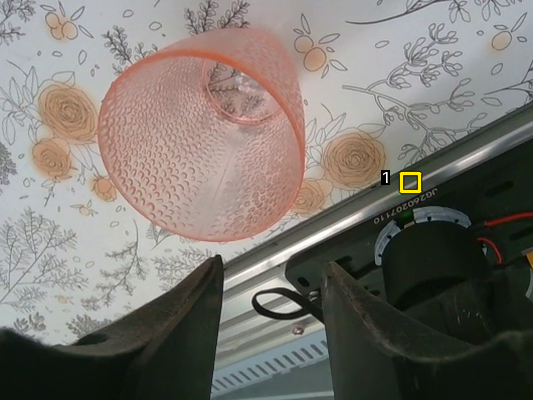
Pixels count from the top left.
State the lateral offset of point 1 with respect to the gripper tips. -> 86 millimetres right.
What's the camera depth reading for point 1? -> 249 millimetres.
